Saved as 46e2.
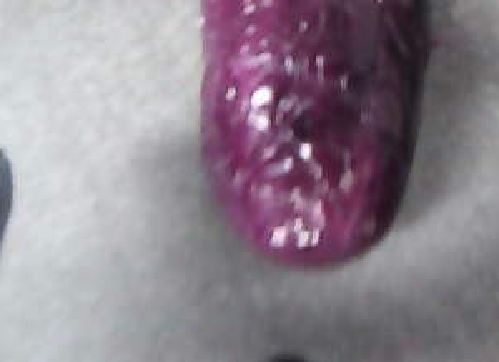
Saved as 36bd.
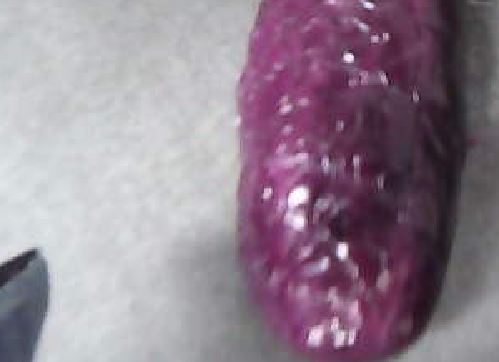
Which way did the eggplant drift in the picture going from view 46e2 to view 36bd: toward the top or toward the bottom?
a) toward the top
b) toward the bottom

b

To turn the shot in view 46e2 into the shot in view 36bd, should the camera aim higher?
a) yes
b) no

a

